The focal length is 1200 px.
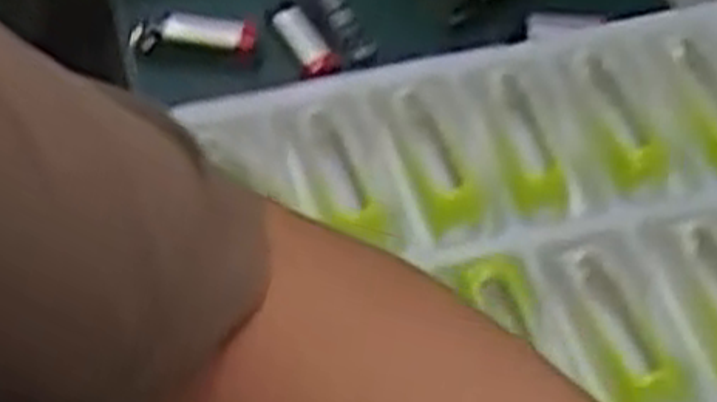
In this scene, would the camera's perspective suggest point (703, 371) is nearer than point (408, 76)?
Yes

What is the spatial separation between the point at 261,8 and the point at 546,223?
22.2 cm

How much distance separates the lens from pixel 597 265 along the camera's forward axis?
0.561 meters

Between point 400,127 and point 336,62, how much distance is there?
0.069 meters

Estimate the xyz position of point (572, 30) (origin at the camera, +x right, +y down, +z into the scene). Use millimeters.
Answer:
(116, -93, 659)

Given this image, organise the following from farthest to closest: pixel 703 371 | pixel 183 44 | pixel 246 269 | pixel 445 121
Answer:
pixel 183 44, pixel 445 121, pixel 703 371, pixel 246 269

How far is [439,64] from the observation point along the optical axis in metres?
0.634

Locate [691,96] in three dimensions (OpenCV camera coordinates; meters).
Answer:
(0.173, -0.054, 0.631)

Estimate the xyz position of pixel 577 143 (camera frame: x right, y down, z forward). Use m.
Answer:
(0.112, -0.030, 0.622)

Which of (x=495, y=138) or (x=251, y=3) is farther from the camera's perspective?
(x=251, y=3)

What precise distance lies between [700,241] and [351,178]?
171 millimetres

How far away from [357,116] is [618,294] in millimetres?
159

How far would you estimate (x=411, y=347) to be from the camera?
0.992ft

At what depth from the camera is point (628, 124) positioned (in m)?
0.632

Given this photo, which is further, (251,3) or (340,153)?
(251,3)

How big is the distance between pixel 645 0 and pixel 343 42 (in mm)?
171

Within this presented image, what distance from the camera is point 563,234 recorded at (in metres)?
0.575

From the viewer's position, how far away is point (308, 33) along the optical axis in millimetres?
672

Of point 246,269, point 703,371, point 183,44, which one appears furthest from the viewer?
point 183,44

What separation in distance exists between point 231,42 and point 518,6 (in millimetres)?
165

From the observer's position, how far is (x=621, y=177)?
611mm

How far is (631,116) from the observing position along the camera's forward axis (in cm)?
62.8

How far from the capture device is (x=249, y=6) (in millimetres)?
690
